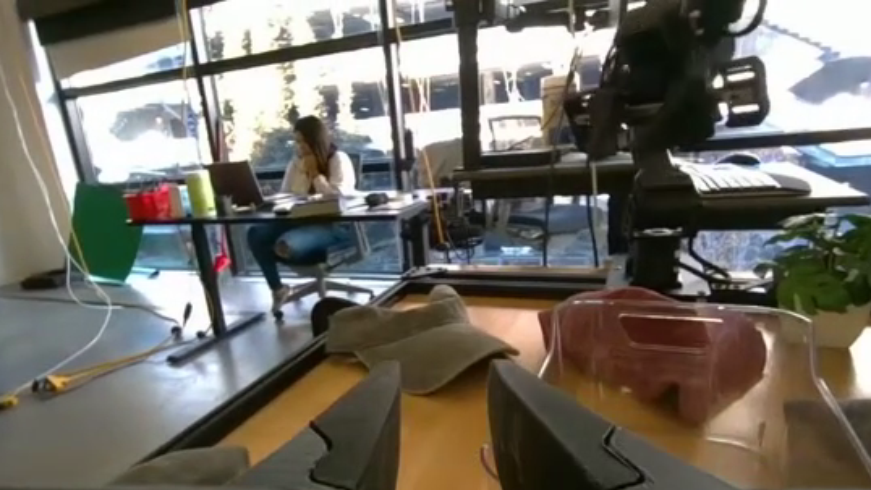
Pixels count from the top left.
Prompt: What's the depth to the grey hat near <424, 337>? (Unit: cm)
Response: 55.4

